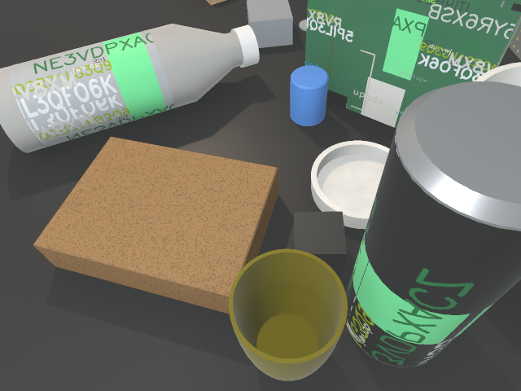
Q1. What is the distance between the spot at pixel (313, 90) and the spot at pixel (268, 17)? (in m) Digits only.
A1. 0.12

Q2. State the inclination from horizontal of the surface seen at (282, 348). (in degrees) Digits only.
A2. 0

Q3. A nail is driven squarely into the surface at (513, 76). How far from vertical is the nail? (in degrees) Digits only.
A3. 83

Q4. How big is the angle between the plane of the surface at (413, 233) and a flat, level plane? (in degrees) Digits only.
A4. 90

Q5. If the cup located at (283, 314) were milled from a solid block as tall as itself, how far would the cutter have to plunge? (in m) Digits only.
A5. 0.06

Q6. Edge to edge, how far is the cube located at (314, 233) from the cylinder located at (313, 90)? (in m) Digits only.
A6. 0.10

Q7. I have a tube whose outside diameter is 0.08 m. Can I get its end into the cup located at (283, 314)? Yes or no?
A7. No.

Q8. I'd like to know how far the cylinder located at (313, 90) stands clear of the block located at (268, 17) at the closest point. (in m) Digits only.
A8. 0.08

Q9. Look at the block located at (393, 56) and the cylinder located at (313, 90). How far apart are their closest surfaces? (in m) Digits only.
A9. 0.01

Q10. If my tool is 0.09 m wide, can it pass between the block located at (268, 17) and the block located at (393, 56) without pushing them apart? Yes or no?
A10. No.

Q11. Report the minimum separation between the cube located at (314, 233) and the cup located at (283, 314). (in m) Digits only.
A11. 0.02

